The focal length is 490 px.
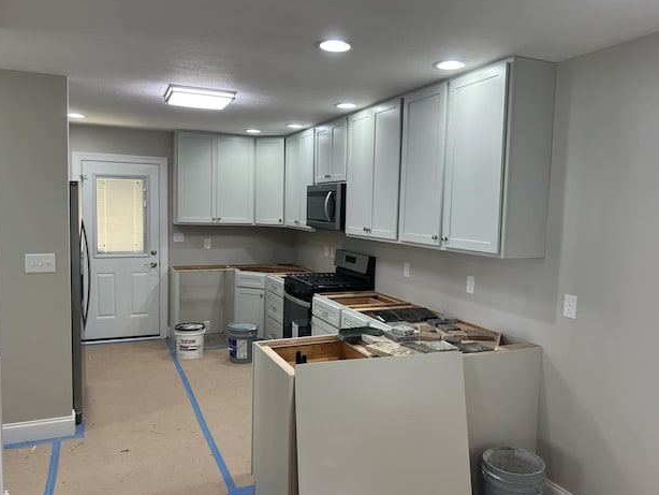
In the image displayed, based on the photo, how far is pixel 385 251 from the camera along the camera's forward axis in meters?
4.28

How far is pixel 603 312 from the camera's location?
7.96ft

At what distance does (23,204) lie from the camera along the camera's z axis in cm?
311

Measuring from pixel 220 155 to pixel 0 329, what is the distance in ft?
9.77

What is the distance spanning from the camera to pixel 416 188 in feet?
10.8

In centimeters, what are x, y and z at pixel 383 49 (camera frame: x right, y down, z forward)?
(27, -100, 251)

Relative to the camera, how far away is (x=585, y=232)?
8.25 ft

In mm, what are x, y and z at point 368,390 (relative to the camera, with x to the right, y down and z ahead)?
(176, 644, 2227)

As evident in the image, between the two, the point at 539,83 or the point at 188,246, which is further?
the point at 188,246

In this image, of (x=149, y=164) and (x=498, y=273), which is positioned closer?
(x=498, y=273)

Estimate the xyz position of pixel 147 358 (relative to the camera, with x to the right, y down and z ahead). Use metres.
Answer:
(-1.86, 1.13, 5.05)

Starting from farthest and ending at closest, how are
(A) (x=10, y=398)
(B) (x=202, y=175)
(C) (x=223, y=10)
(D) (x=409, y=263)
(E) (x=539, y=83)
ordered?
(B) (x=202, y=175) > (D) (x=409, y=263) > (A) (x=10, y=398) > (E) (x=539, y=83) > (C) (x=223, y=10)

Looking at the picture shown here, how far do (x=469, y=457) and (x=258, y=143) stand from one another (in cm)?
417

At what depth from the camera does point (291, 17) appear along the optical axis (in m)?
2.10

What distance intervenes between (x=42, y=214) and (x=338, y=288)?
90.9 inches

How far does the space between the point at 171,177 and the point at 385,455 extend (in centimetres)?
440

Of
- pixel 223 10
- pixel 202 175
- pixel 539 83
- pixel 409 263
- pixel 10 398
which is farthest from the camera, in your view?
pixel 202 175

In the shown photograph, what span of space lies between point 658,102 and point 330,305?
2481 millimetres

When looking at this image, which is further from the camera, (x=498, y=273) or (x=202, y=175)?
(x=202, y=175)

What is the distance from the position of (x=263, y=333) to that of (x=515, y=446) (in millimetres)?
3313

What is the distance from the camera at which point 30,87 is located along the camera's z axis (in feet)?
10.1

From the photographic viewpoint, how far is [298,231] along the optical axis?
6.25 metres

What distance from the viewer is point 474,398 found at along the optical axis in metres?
2.59
